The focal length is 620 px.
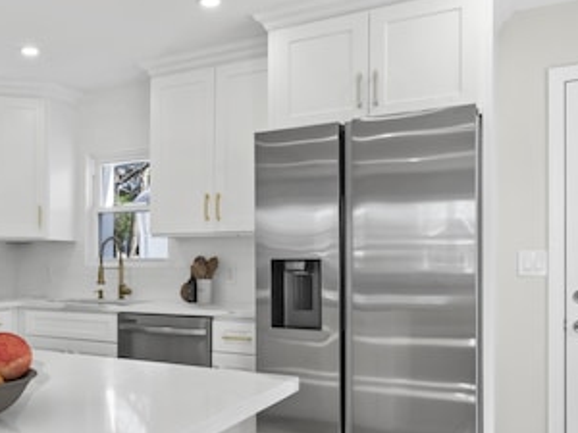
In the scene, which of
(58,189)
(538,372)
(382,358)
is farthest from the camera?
(58,189)

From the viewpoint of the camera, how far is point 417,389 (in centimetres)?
261

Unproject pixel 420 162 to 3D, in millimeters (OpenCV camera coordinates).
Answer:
(515, -211, 2670)

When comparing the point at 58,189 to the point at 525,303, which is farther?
the point at 58,189

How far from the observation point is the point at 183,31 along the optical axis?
3340 millimetres

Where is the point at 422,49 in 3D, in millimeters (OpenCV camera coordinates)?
(554, -718, 2890)

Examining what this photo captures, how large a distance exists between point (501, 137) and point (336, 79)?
973mm

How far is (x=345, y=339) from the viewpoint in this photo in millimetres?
2742

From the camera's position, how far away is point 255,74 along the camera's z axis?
353 centimetres

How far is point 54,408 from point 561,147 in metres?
2.96

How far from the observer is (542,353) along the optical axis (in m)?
3.28

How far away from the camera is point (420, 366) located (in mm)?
2611

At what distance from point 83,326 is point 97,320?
108 millimetres

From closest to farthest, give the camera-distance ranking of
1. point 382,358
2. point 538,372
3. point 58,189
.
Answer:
point 382,358 < point 538,372 < point 58,189

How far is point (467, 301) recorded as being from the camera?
258cm

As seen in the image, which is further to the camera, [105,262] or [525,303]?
[105,262]

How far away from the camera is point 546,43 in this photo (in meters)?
3.40

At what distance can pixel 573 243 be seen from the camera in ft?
10.8

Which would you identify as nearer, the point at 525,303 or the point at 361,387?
the point at 361,387

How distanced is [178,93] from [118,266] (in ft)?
4.36

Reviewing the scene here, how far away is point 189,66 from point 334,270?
164 centimetres

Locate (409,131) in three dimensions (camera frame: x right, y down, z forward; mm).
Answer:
(473, -340, 2699)

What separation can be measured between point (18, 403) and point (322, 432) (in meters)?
1.96
